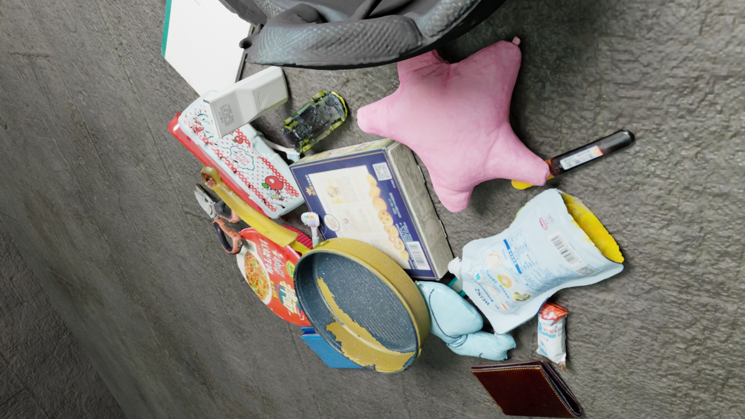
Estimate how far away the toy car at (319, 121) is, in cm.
67.2
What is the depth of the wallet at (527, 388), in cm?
70.4
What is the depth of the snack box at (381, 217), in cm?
69.1
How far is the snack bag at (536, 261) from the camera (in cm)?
57.7
